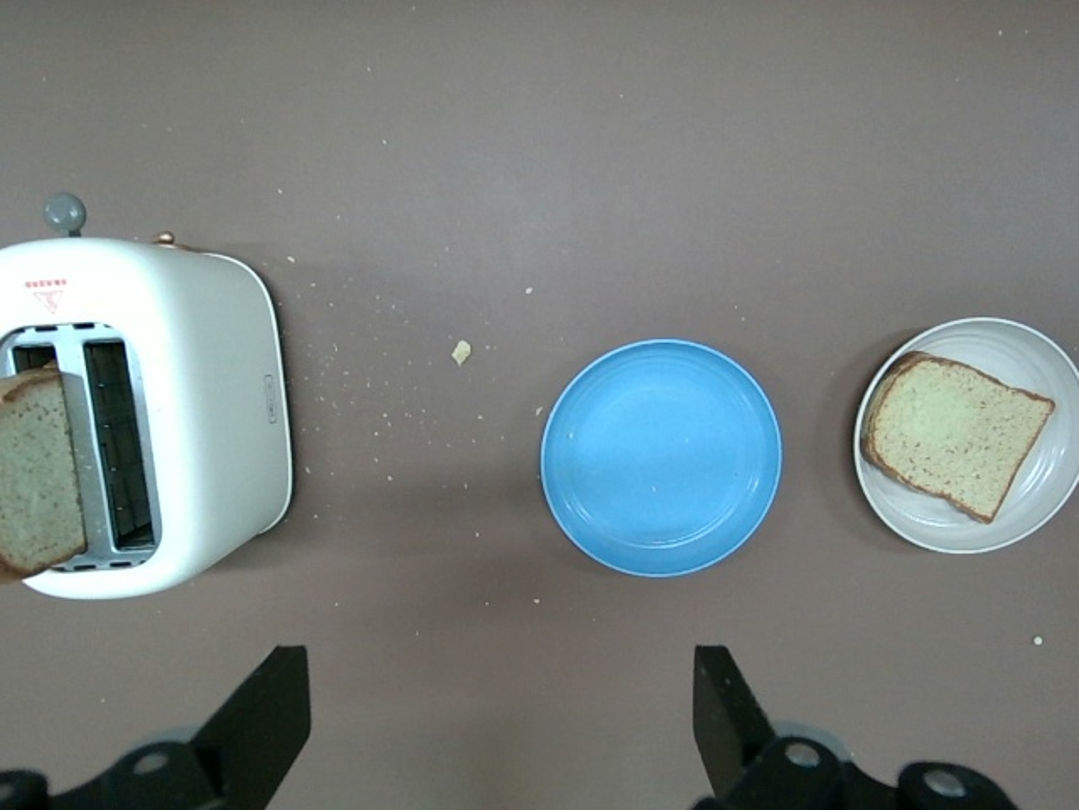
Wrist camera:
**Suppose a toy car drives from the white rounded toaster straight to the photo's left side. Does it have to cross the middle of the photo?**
No.

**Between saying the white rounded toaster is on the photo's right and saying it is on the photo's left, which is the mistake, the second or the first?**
The first.

